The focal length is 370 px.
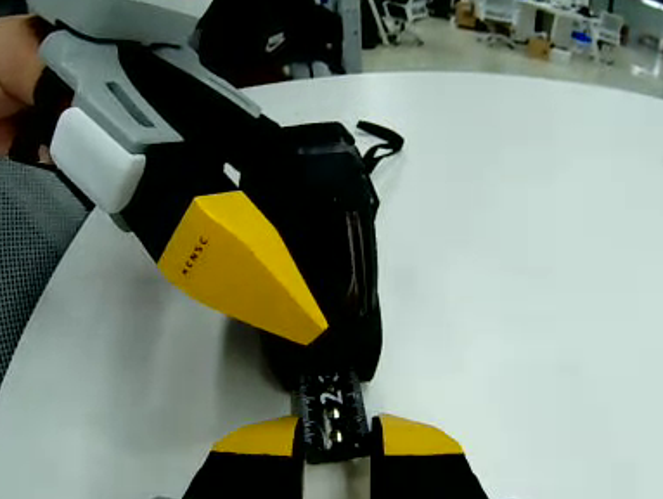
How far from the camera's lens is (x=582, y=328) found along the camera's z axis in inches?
6.00

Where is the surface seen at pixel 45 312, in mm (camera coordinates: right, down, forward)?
(-192, 45, 190)

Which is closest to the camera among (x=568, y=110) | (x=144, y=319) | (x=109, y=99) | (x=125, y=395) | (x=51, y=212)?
(x=109, y=99)

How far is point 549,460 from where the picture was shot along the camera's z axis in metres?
0.110

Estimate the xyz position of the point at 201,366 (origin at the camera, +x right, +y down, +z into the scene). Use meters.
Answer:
(-0.061, 0.056, 0.161)

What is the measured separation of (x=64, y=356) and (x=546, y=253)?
0.290 m

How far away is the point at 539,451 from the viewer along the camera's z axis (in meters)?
0.114

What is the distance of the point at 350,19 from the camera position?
0.866 metres

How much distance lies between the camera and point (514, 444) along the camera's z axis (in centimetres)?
11.9

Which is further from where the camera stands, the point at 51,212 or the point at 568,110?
the point at 568,110

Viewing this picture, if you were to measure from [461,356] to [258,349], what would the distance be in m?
0.094

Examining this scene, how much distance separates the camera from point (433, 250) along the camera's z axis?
0.207m

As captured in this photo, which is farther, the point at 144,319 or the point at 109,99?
the point at 144,319

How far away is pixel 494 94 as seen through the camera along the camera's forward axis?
1.298 feet

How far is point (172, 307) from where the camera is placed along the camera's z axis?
190 mm

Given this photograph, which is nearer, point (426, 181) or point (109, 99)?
point (109, 99)

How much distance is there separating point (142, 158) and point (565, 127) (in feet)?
1.308

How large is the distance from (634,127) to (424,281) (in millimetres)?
397

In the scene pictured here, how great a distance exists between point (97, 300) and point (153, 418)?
0.097 m

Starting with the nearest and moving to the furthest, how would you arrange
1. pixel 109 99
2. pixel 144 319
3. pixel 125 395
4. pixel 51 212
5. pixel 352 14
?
pixel 109 99, pixel 125 395, pixel 144 319, pixel 51 212, pixel 352 14

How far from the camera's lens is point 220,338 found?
0.568 feet

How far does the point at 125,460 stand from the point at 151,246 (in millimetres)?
106

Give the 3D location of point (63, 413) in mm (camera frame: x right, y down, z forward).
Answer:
(-137, 85, 136)
